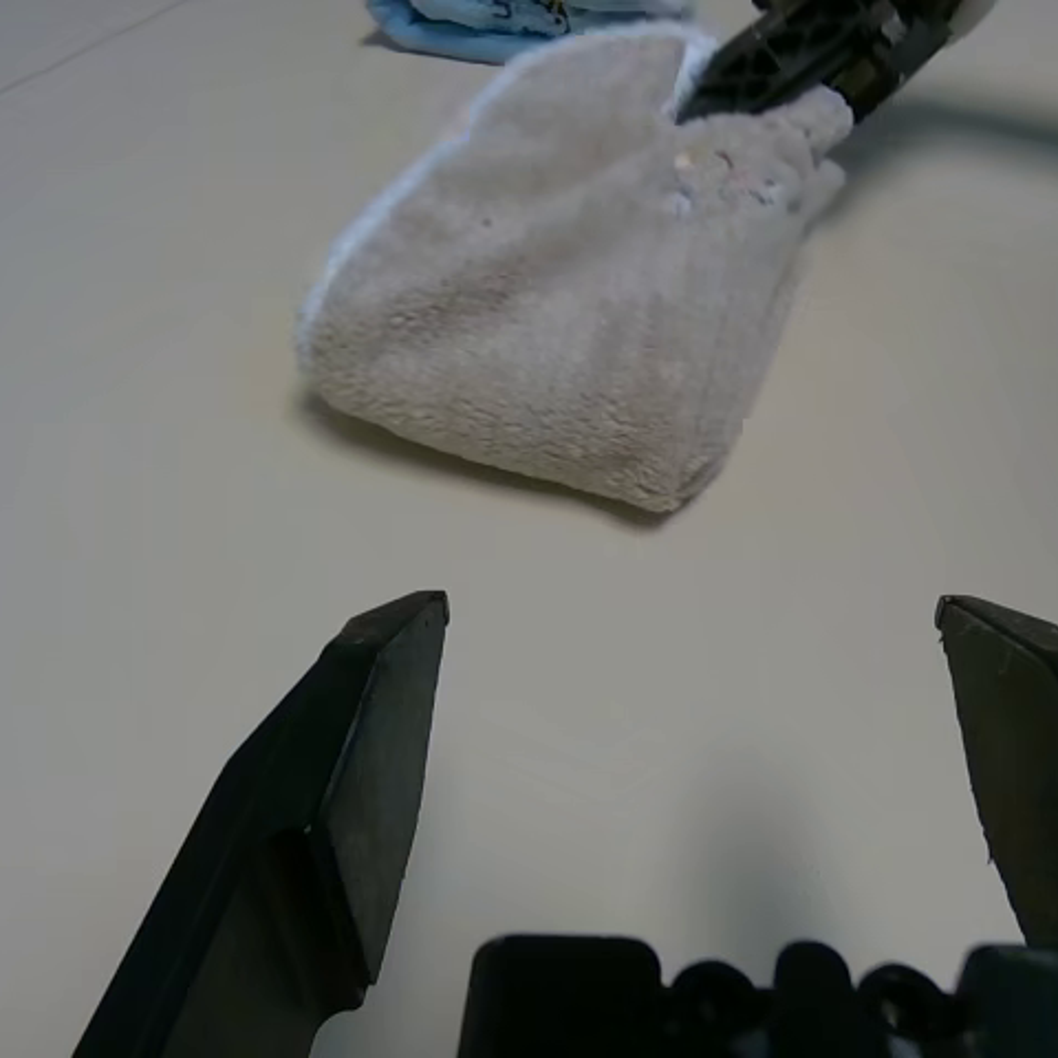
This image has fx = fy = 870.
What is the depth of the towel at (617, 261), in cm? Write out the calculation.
True span: about 13.1 cm
Opposite edges: (407, 174), (779, 329)
Span in pixels = sqrt((779 - 407)^2 + (329 - 174)^2) = 403 px
Distance = focal length * true span / span in pixels = 870 * 13.1 / 403 = 28.3 cm
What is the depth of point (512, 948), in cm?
6.6
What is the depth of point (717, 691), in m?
0.212
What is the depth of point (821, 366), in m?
0.294
